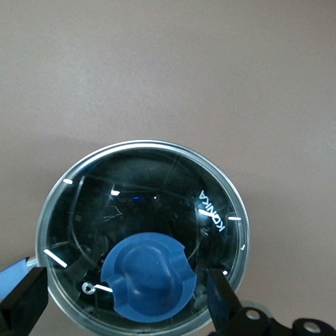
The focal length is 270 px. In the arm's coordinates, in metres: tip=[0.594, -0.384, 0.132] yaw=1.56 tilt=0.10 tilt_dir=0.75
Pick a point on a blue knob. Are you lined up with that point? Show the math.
Blue knob: pixel (147, 276)
Where the gripper would land: (128, 265)
Error right in the picture ~ 0.011 m
Error up in the picture ~ -0.007 m
Picture right, in the arm's axes = (cos(yaw), sin(yaw)) = (cos(1.56), sin(1.56)) = (0.011, 1.000)
Picture up, in the arm's axes = (-sin(yaw), cos(yaw)) = (-1.000, 0.011)
Move = error right * picture right + error up * picture up = 0.011 * (0.011, 1.000) + (-0.007) * (-1.000, 0.011) = (0.007, 0.011) m
Target = tip + move = (0.594, -0.384) + (0.007, 0.011) = (0.601, -0.373) m
Distance to move = sqrt(0.007**2 + 0.011**2) = 0.013 m
Lined up (within 0.02 m)? 0.013 < 0.02, so yes
